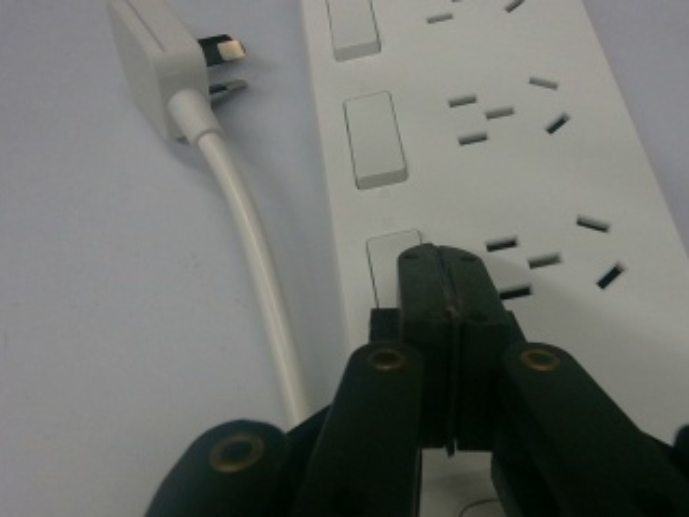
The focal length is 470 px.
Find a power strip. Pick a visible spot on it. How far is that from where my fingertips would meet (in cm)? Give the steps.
Where the fingertips would meet: pixel (432, 285), depth ≈ 11.2 cm
Power strip: pixel (485, 162), depth ≈ 12.4 cm
Ahead = object depth - fingertip depth = 12.4 - 11.2 = 1.2 cm
Right of the fingertips ≈ 1.5 cm
Down from the fingertips ≈ -3.2 cm
Straight-line distance = sqrt(ahead^2 + right^2 + down^2) = sqrt(1.2^2 + 1.5^2 + (-3.2)^2) = 3.7 cm
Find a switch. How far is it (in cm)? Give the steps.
Position in the image: (377, 162)
Edges: (352, 145), (399, 136)
Apparent size = sqrt((399 - 352)^2 + (145 - 136)^2) = 48 px
Physical size ≈ 1.3 cm
Distance = focal length * physical size / apparent size = 470 * 1.3 / 48 = 12.7 cm
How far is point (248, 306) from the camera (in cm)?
14.4
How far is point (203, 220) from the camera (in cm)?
15.5
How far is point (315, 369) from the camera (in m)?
0.135
